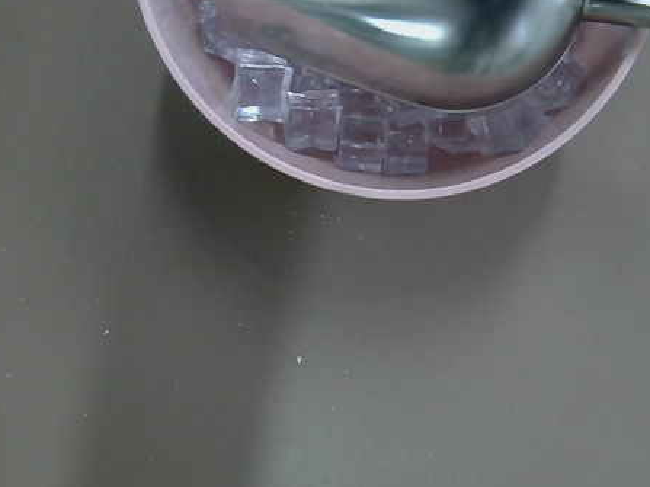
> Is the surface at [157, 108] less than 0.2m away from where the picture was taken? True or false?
False
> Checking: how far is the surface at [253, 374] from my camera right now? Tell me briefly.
I'd say 0.346m.
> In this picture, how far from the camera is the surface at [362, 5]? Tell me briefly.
The depth is 0.244m.
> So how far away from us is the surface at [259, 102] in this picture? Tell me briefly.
The camera is 0.287m from the surface at [259, 102].
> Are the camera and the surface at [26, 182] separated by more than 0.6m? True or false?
False
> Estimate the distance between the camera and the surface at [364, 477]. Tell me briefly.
0.342m from the camera.
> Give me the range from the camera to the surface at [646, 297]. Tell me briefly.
The surface at [646, 297] sits about 0.336m away.
